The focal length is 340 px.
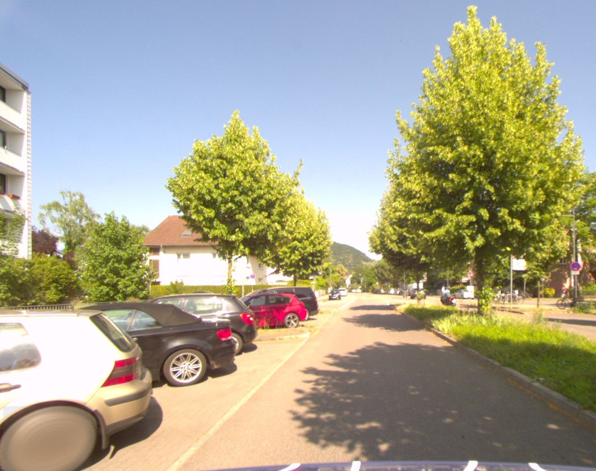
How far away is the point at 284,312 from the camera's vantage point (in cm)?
1342

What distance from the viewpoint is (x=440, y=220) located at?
1032 cm

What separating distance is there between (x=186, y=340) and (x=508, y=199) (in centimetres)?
843

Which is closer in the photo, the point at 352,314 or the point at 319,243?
the point at 352,314

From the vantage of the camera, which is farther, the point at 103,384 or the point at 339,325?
the point at 339,325

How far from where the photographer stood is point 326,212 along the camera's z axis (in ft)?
74.7

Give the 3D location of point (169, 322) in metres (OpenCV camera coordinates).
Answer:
(-2.05, 1.45, 5.99)

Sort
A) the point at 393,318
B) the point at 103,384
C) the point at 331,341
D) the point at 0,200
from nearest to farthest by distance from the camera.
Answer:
the point at 103,384, the point at 331,341, the point at 393,318, the point at 0,200

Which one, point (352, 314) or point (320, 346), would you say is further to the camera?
point (352, 314)

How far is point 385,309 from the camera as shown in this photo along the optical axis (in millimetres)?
22620

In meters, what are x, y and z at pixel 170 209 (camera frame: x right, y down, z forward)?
(-3.64, -0.68, 11.36)

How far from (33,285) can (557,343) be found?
77.3ft

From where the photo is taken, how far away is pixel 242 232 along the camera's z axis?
10.9 metres

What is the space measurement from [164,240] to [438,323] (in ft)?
134

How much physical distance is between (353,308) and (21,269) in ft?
63.4

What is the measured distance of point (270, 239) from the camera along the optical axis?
11.2m

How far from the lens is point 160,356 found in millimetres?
5596

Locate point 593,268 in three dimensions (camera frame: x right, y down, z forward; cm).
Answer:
(4217, 422, 4270)

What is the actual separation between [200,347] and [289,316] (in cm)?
793

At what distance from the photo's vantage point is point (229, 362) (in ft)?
20.0

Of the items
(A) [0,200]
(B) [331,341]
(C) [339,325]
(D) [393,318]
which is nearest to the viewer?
(B) [331,341]

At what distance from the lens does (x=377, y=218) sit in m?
21.3

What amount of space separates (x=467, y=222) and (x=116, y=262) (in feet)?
74.8
